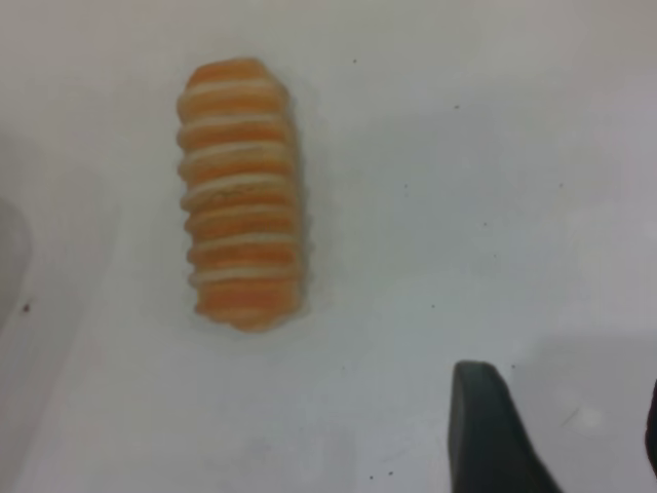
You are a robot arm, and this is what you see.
Question: Could you estimate how far the point at (438, 275) is from the camera? (in cm) Leave out the unit.
Answer: 31.7

Question: How far away from the viewer does the point at (530, 24) sit? (in cm) Leave out the unit.
Answer: 33.3

Question: Please give distance of the point at (200, 201) from the point at (198, 439). (in cm) Leave out the unit.
Answer: 12.5

Question: For this image, determine the depth of the point at (198, 439). (in cm) Leave out the unit.
Answer: 33.0

